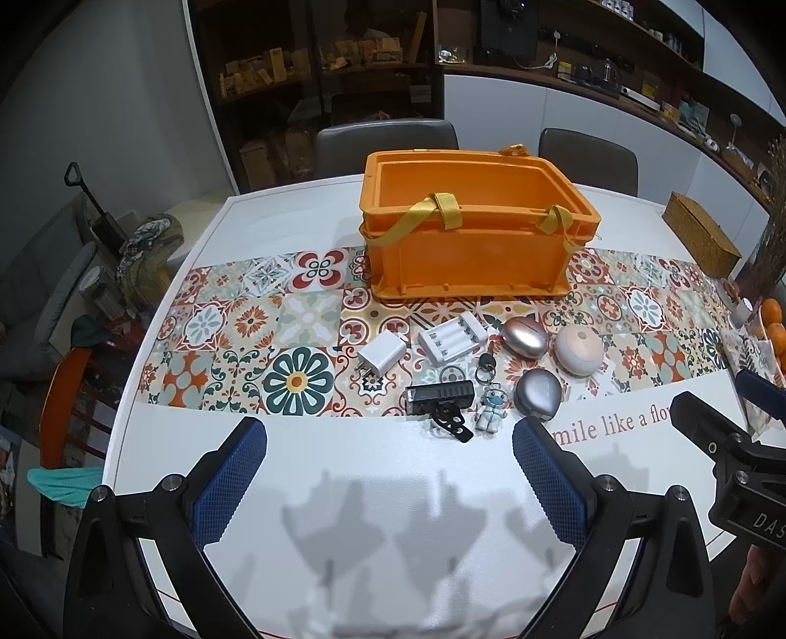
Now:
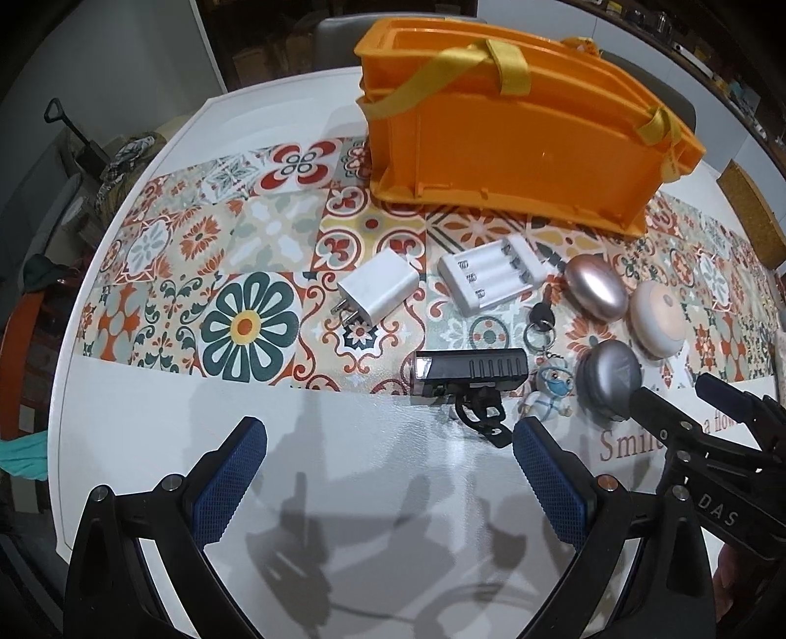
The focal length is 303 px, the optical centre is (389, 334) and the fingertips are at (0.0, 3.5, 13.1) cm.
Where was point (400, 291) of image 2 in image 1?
[395, 355]
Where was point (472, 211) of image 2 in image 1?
[439, 299]
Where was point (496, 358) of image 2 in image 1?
[454, 386]
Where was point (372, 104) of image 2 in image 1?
[371, 239]
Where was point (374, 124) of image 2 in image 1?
[371, 248]
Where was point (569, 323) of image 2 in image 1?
[507, 364]
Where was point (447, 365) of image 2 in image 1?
[425, 393]
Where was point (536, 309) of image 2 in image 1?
[482, 358]
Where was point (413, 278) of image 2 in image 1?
[403, 347]
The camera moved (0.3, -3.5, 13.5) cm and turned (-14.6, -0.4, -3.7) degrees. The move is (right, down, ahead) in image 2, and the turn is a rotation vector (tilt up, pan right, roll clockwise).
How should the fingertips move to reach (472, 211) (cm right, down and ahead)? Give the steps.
In image 1: (439, 299)
Lens distortion: too large to triangulate
Estimated depth ≈ 25.2 cm
Right of the camera ≈ 7.5 cm
Down from the camera ≈ -11.2 cm
Offset = (right, down, depth) - fingertips = (7.5, -11.2, 25.2) - (0.0, 3.5, 13.1) = (7.5, -14.7, 12.1) cm
Is that point where the fingertips would close? no
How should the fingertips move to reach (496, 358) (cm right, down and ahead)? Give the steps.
In image 1: (454, 386)
Lens distortion: small
With the camera's turn undone = (454, 386) rotated by (14.6, 0.4, 3.7) degrees = (454, 312)
Shift in y = 312 - 358 = -46 px
Pixels from centre = 312 - 334 = -22 px
Depth = (focal length · move down - pixels from centre · move ahead) / shift = (303 · (-3.5) - (-22) · 13.5) / (-46) = (-1060.5 - (-297)) / (-46) = -763.5 / (-46) = 16.6 cm
Right of the camera ≈ 6.2 cm
Down from the camera ≈ 1.4 cm
Offset = (right, down, depth) - fingertips = (6.2, 1.4, 16.6) - (0.0, 3.5, 13.1) = (6.2, -2.1, 3.5) cm
Is that point where the fingertips would close? no
